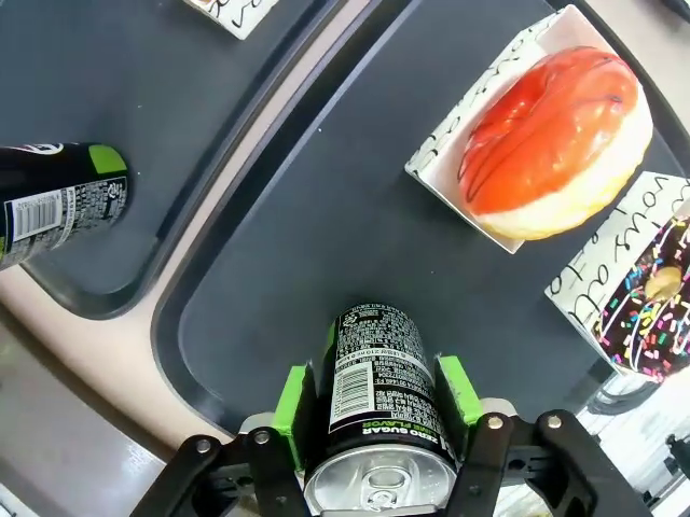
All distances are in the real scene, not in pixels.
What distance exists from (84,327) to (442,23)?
0.294 meters

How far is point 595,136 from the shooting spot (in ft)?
0.335

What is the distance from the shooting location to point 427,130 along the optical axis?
187 mm

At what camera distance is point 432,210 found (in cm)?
20.0

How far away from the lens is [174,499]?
7.7 centimetres

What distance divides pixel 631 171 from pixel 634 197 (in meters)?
0.112

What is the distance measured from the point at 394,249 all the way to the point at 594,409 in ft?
1.335

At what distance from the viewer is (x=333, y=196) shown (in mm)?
199

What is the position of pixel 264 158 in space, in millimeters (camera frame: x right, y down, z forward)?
(-42, -54, 195)

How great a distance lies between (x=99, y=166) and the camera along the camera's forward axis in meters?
0.166

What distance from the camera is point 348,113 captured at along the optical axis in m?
0.186

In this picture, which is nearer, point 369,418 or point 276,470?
point 276,470

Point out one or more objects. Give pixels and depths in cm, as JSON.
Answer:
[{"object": "dark can", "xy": [377, 404], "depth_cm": 11.7}]

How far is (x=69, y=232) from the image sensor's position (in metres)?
0.151

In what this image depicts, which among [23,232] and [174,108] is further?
[174,108]

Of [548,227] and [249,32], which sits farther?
[249,32]

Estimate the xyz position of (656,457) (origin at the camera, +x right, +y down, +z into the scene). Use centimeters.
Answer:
(54.3, 33.7, 46.0)

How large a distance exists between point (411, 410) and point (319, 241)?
0.113 m
